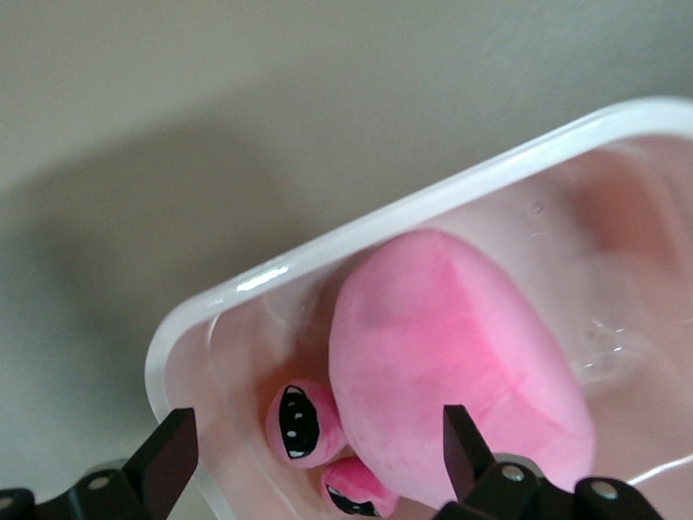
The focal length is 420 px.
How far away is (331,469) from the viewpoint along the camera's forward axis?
29.4 cm

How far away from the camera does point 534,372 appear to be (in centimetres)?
22.2

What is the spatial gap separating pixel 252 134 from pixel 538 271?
9.69 inches

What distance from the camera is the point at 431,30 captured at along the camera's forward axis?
300 millimetres

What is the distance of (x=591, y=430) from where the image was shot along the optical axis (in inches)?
9.09

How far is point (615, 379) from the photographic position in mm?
333

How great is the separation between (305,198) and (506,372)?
200 millimetres

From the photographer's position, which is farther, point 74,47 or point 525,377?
point 74,47

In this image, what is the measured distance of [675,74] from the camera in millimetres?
287

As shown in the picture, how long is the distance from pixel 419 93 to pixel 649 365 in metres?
0.281

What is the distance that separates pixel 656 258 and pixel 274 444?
31.3 centimetres

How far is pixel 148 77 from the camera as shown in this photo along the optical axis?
331mm

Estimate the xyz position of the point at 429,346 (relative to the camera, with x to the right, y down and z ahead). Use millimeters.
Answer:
(44, 46, 228)

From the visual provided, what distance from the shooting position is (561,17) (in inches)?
11.31

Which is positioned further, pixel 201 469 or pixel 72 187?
pixel 72 187

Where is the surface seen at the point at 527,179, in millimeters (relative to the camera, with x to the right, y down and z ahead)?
(132, -61, 307)

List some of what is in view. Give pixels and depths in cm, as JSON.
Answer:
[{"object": "toy", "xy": [454, 379], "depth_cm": 22.3}]

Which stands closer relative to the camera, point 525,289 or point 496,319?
point 496,319
